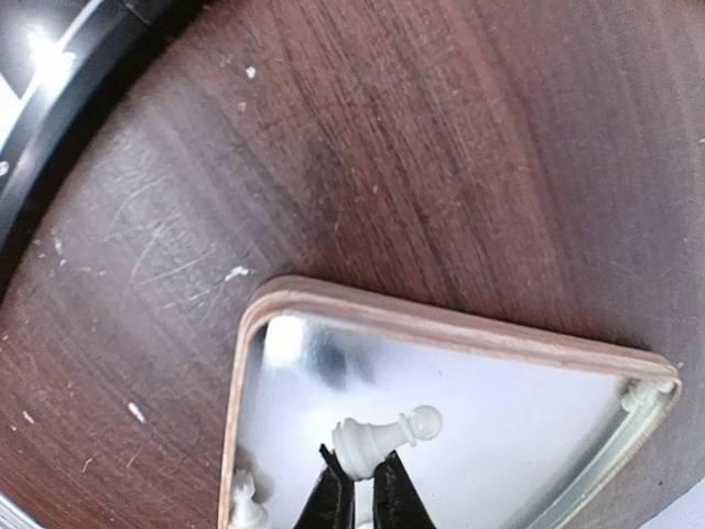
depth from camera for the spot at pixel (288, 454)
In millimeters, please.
117 mm
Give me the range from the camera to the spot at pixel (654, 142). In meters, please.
0.088 m
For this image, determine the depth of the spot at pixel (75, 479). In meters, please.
0.121 m
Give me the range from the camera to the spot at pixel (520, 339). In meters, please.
0.096 m
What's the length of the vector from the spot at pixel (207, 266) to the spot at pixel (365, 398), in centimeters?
6.0 cm
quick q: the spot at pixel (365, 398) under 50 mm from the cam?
no
